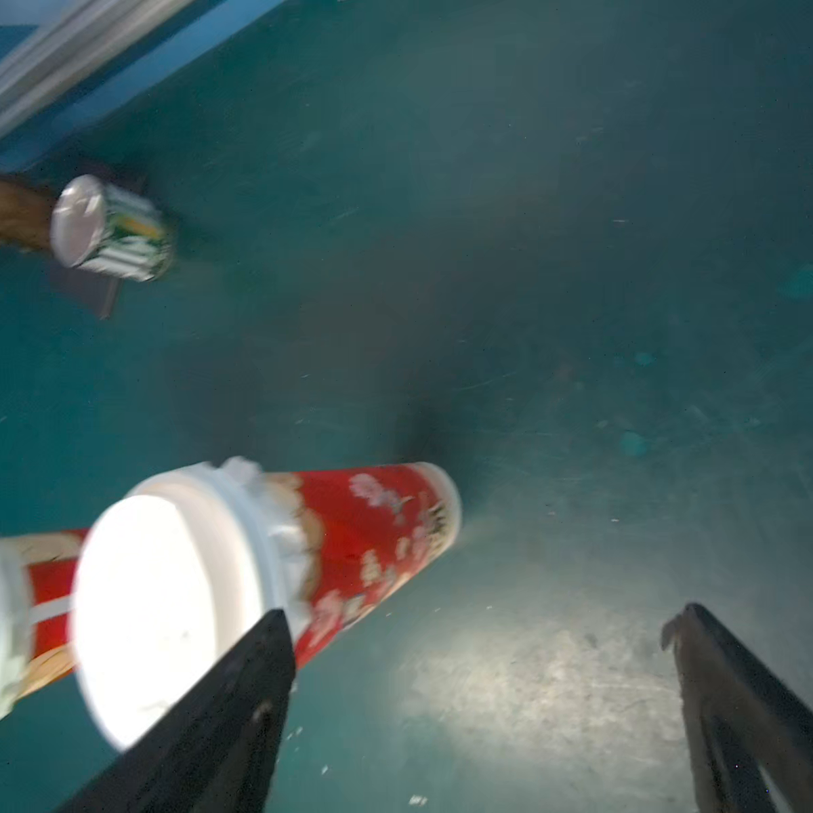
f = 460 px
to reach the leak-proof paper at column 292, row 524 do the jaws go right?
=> no
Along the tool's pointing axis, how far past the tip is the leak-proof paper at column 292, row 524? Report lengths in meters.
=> 0.066
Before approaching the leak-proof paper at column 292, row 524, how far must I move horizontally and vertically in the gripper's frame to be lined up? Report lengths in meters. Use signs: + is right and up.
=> -0.068, -0.031
